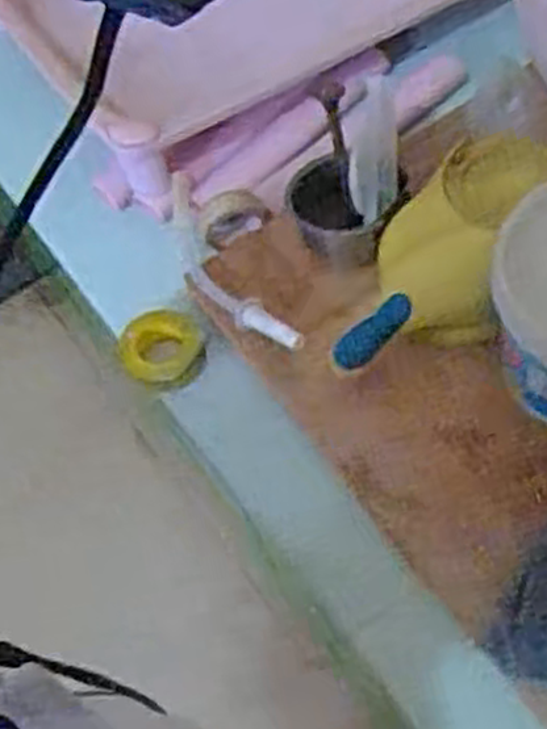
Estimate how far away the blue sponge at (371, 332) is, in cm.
65.3
